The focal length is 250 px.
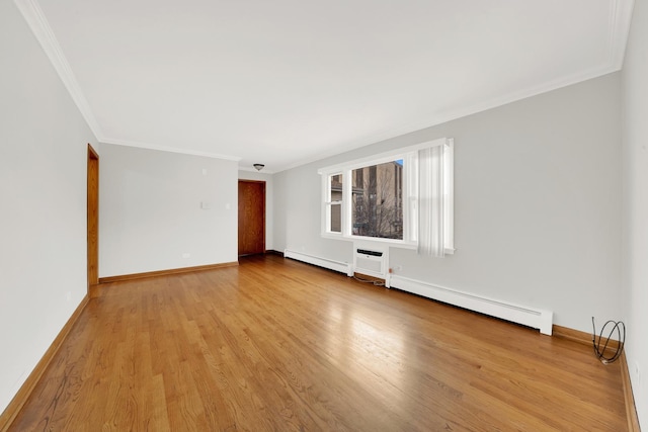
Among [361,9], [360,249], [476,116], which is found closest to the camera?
[361,9]

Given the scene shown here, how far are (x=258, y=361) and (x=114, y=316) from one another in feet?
6.96

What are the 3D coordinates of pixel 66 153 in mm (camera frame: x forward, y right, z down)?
(2475, -2537, -618)

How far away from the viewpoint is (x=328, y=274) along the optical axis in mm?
4945

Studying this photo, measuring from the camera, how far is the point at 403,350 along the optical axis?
7.18 ft

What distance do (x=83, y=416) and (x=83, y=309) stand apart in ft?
7.45

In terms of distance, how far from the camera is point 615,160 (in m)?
2.15

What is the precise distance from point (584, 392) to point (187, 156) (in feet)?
20.2

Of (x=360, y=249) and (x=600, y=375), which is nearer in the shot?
(x=600, y=375)

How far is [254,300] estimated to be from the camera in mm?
3426

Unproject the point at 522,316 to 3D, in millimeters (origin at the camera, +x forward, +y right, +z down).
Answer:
(2611, 2067, 1042)

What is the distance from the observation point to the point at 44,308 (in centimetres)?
197

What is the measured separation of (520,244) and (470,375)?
1.58 meters

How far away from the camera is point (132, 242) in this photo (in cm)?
454

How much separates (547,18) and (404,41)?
899mm

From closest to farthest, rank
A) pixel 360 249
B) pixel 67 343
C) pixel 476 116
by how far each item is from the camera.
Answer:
pixel 67 343 < pixel 476 116 < pixel 360 249

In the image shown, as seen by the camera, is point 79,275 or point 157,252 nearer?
point 79,275

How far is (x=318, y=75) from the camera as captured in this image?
2336mm

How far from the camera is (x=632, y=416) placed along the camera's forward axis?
141cm

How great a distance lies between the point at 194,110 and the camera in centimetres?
316

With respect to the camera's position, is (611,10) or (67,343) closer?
(611,10)

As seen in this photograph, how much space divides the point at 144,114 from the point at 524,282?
4967 mm

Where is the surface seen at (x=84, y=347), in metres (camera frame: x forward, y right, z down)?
(2.24, -2.13, 1.17)
